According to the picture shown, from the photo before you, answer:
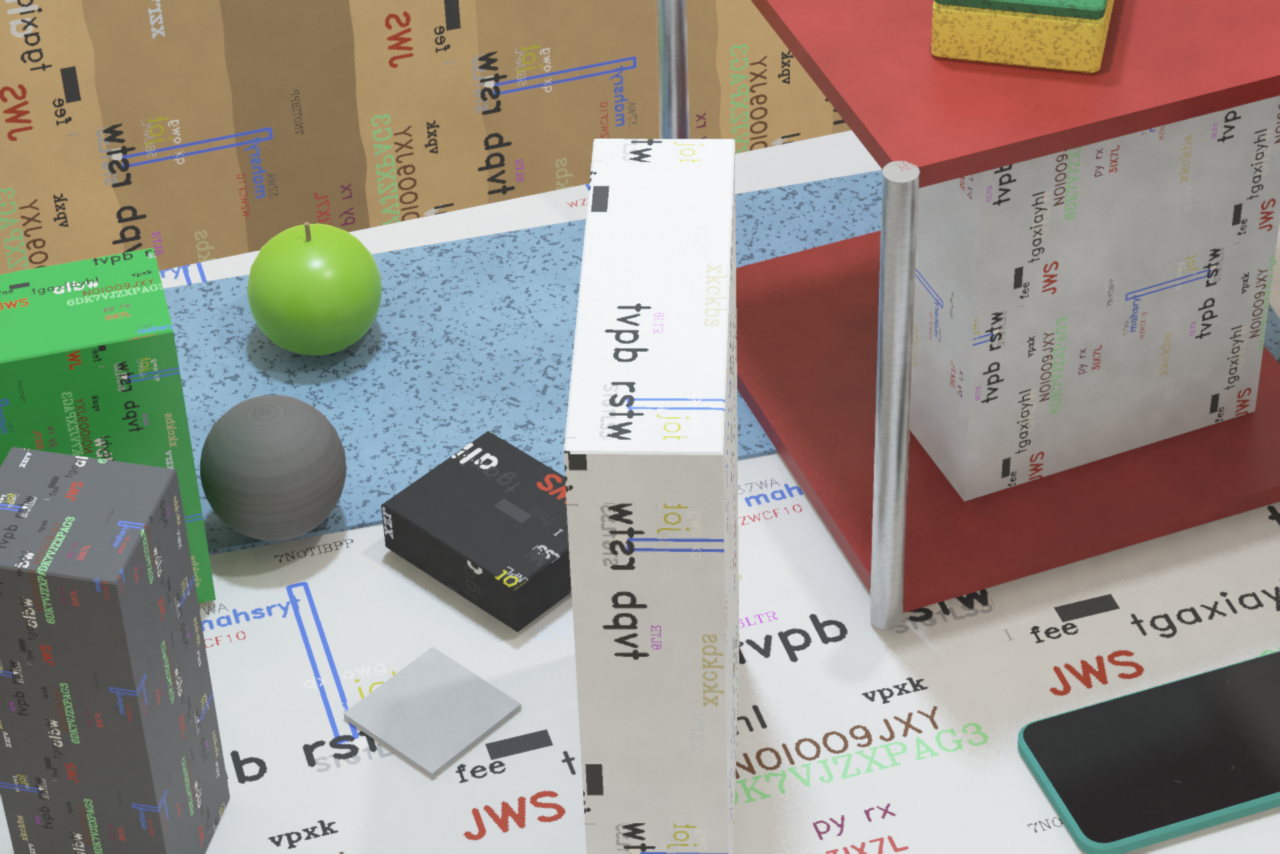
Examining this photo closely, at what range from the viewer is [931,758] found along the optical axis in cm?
132.9

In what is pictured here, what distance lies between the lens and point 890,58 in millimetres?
1294

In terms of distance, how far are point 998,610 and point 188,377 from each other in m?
0.42

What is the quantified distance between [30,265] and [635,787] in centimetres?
94.1

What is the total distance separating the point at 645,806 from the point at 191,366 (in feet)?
1.50

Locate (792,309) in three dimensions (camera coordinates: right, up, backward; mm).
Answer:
(75, 58, -1545)

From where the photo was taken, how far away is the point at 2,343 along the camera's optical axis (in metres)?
1.31

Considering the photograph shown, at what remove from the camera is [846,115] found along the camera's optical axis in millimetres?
1275

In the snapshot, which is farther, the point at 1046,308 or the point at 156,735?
the point at 1046,308

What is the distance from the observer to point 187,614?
4.059 feet

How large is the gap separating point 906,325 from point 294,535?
317mm

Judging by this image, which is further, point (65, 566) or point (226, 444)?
point (226, 444)

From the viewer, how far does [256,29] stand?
194.1 cm

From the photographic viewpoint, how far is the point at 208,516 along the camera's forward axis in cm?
145.6

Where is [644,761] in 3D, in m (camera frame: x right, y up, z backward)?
(0.002, -0.125, -1.167)

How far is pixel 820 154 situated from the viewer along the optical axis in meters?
1.67

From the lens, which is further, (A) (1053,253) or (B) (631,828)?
(A) (1053,253)
